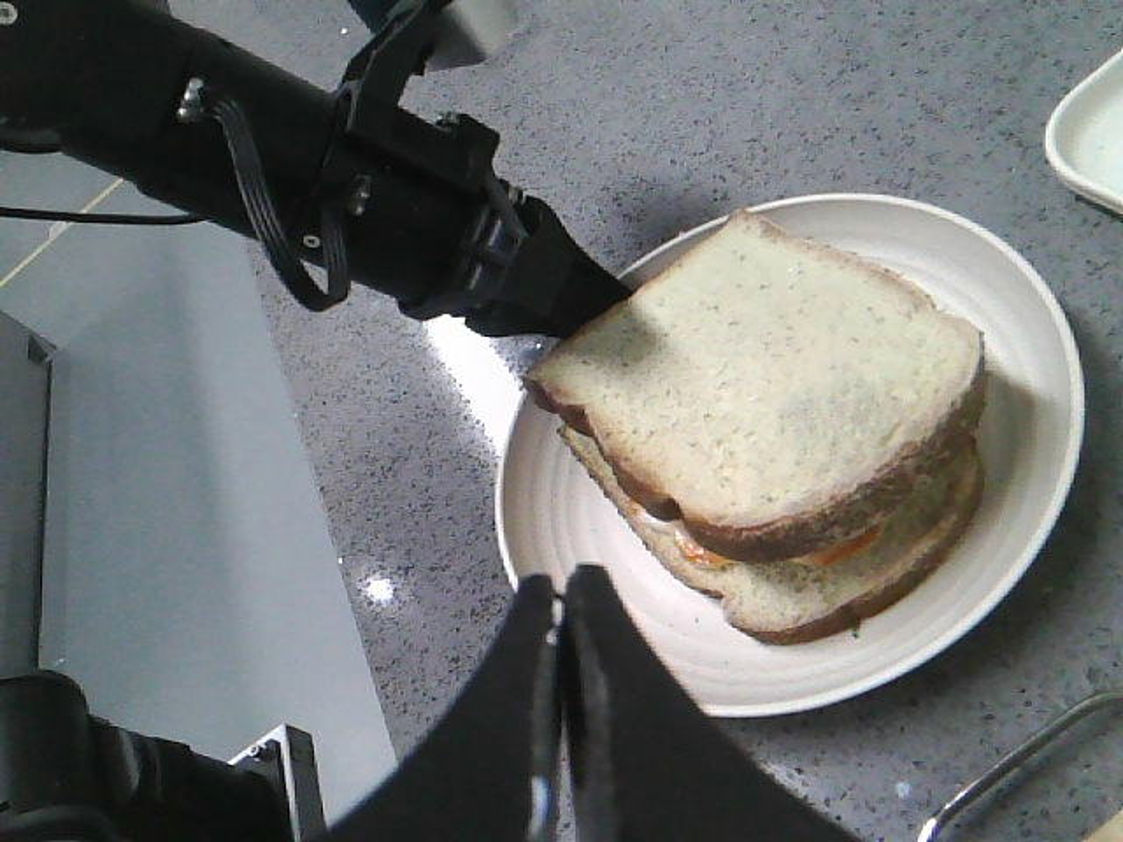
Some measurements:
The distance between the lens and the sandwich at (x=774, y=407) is 10.2 in.
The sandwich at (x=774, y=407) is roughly 4.7 in across.
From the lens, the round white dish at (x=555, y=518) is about 13.0 in away.
